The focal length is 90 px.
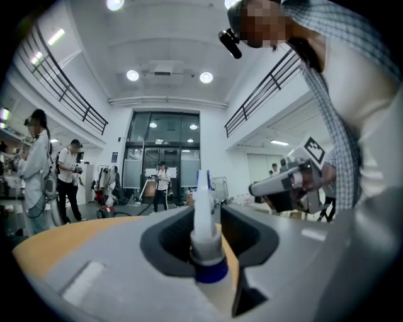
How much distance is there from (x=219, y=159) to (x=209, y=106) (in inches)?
102.62

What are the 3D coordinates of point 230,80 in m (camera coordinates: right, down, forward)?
(1.149, -3.350, 3.218)

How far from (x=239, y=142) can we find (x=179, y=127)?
261.8 cm

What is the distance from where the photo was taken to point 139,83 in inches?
108.43

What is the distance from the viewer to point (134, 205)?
8.691 ft

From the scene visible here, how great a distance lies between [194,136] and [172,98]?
195.5 centimetres

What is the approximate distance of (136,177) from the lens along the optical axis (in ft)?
10.606

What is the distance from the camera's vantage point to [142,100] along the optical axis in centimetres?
332.7

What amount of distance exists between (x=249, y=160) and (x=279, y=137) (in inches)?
65.29

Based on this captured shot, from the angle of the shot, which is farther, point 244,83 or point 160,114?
point 160,114

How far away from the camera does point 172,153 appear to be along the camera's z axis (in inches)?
147.01

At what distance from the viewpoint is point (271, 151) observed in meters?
4.725

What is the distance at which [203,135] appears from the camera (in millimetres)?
3947

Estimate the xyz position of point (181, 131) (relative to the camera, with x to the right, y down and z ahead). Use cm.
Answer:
(-92.5, -126.0, 402.0)

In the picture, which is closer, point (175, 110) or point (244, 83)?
point (244, 83)

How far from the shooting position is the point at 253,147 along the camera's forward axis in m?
4.458
